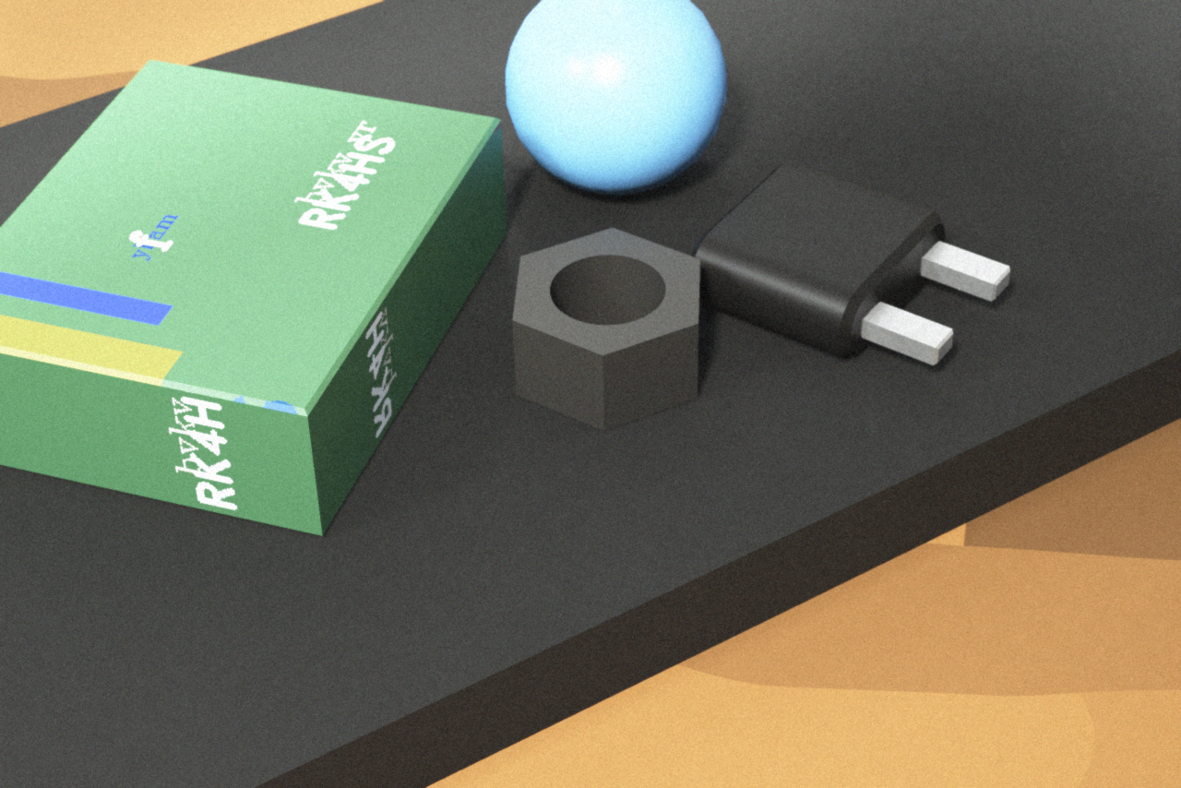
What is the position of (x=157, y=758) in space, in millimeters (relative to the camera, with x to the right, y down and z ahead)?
(-65, 55, 353)

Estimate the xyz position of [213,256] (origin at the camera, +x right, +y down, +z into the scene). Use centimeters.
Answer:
(-6.5, -2.4, 40.4)

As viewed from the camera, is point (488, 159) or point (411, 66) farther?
point (411, 66)

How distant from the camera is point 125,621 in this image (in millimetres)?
375

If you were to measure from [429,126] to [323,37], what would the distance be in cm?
8.8

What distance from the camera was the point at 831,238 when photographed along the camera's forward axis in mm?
426

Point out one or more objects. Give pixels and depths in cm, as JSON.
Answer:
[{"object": "ball", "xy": [615, 90], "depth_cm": 43.4}, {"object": "box", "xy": [238, 288], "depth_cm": 39.7}]

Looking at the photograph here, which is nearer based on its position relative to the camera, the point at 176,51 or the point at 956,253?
the point at 956,253

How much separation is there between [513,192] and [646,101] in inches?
1.65

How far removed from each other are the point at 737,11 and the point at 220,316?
0.566 feet

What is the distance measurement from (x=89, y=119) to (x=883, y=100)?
165 millimetres

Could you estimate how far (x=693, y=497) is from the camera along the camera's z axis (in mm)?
395

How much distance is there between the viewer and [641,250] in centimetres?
42.1

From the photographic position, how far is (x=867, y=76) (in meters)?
0.50

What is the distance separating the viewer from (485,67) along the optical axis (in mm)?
501

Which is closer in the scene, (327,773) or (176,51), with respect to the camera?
(327,773)

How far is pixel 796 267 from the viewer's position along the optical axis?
0.42 m

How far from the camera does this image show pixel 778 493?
15.58 inches
